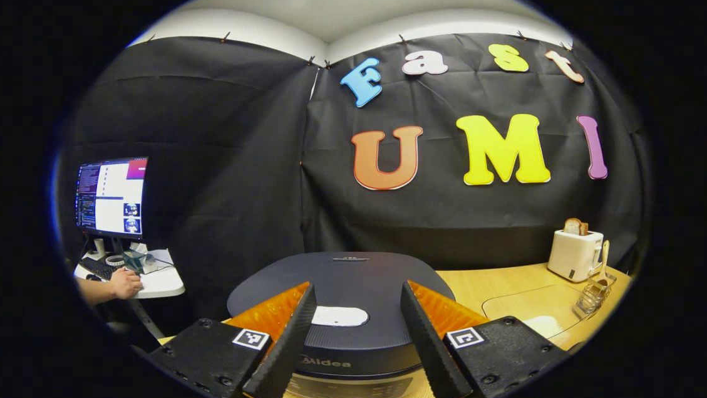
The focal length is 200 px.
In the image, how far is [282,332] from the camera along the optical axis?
0.07m

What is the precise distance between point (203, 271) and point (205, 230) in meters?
0.20

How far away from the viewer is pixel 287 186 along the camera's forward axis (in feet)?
2.91

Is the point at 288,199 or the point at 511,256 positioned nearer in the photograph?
the point at 511,256

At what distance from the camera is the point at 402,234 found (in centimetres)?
69.6

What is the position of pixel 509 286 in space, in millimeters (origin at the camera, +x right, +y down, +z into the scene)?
(438, 278, 382)

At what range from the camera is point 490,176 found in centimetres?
55.3

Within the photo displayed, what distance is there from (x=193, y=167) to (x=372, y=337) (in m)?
0.87

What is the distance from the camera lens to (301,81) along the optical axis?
94.7cm

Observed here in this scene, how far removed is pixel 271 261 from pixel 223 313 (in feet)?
1.28

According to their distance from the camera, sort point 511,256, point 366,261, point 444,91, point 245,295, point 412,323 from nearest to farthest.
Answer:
1. point 412,323
2. point 245,295
3. point 366,261
4. point 511,256
5. point 444,91

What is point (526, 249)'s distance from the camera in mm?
480

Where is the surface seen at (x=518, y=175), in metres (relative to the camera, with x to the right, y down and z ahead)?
(0.546, -0.094, 0.490)

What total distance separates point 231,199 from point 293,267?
0.67 metres

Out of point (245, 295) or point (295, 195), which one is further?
point (295, 195)

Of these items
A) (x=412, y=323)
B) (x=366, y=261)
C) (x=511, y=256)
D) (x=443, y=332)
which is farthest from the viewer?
(x=511, y=256)

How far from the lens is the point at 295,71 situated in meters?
0.90

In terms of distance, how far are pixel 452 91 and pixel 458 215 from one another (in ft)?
1.81

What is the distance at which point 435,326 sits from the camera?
76mm

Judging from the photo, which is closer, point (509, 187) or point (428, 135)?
point (509, 187)

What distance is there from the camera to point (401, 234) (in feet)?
2.29

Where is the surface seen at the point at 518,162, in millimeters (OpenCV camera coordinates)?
(549, -143, 487)

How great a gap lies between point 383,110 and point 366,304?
0.86m
